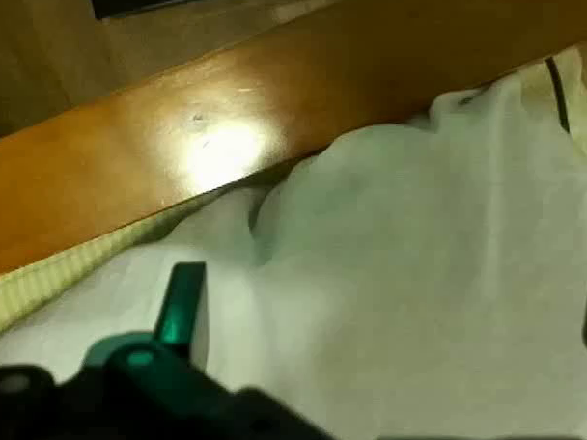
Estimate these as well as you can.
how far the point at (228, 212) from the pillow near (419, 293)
roughly 100 millimeters
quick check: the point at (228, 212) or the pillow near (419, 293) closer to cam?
the pillow near (419, 293)
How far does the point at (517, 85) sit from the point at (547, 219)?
roughly 69 millimeters
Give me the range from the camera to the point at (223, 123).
roughly 352 millimeters
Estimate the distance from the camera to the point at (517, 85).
roughly 335 millimeters
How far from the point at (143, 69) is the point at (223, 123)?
roughly 892 millimeters
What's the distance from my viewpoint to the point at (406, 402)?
roughly 280 millimeters
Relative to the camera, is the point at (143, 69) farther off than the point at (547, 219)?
yes
